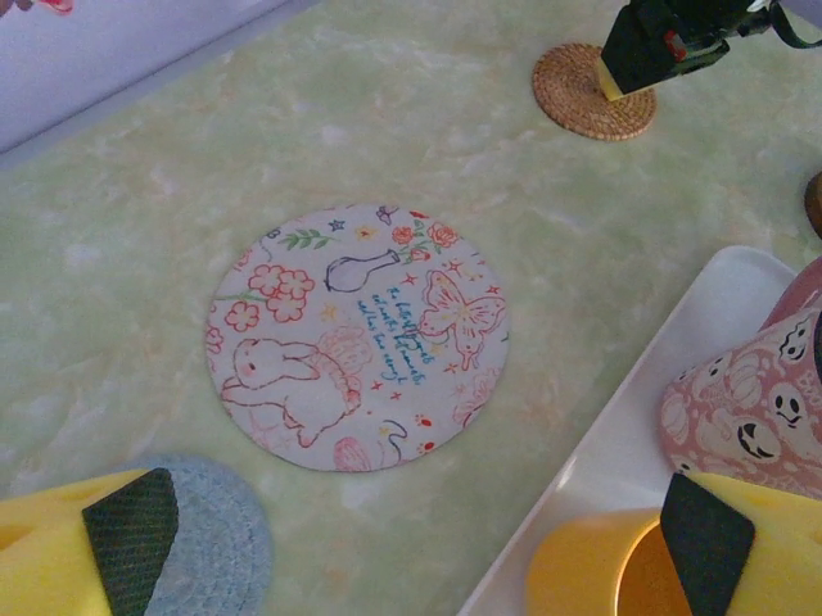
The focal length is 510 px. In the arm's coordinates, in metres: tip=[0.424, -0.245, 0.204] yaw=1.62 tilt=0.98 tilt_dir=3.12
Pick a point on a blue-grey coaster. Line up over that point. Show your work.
Blue-grey coaster: pixel (218, 539)
Spot straight below the gripper: (378, 524)
Gap right in the image: about -0.078 m
Gap up in the image: about -0.008 m
Image right, in the arm's axes = (cos(yaw), sin(yaw)) = (cos(1.62), sin(1.62)) = (-0.049, 0.999)
Image up, in the arm's axes = (-sin(yaw), cos(yaw)) = (-0.999, -0.049)
Move = gap right * image right + gap up * image up = -0.078 * (-0.049, 0.999) + (-0.008) * (-0.999, -0.049) = (0.012, -0.078) m
New position = tip + move = (0.424, -0.245) + (0.012, -0.078) = (0.436, -0.323) m
Distance to move = sqrt(0.012^2 + (-0.078)^2) = 0.079 m
Lined up before moving (within 0.02 m)? 0.079 >= 0.02, so no
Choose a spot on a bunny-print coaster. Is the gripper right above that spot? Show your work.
Bunny-print coaster: pixel (358, 335)
Spot straight below the gripper: (378, 524)
Gap right in the image: about -0.016 m
Gap up in the image: about 0.105 m
Image right, in the arm's axes = (cos(yaw), sin(yaw)) = (cos(1.62), sin(1.62)) = (-0.049, 0.999)
Image up, in the arm's axes = (-sin(yaw), cos(yaw)) = (-0.999, -0.049)
Move = gap right * image right + gap up * image up = -0.016 * (-0.049, 0.999) + 0.105 * (-0.999, -0.049) = (-0.104, -0.021) m
New position = tip + move = (0.424, -0.245) + (-0.104, -0.021) = (0.320, -0.266) m
Distance to move = sqrt((-0.104)^2 + (-0.021)^2) = 0.106 m
Lined up (within 0.02 m)? 0.106 >= 0.02, so no
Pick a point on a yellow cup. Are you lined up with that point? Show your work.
Yellow cup: pixel (591, 565)
Spot straight below the gripper: (378, 524)
Gap right in the image: about 0.078 m
Gap up in the image: about -0.017 m
Image right, in the arm's axes = (cos(yaw), sin(yaw)) = (cos(1.62), sin(1.62)) = (-0.049, 0.999)
Image up, in the arm's axes = (-sin(yaw), cos(yaw)) = (-0.999, -0.049)
Move = gap right * image right + gap up * image up = 0.078 * (-0.049, 0.999) + (-0.017) * (-0.999, -0.049) = (0.013, 0.079) m
New position = tip + move = (0.424, -0.245) + (0.013, 0.079) = (0.437, -0.166) m
Distance to move = sqrt(0.013^2 + 0.079^2) = 0.080 m
Lined up (within 0.02 m)? 0.080 >= 0.02, so no
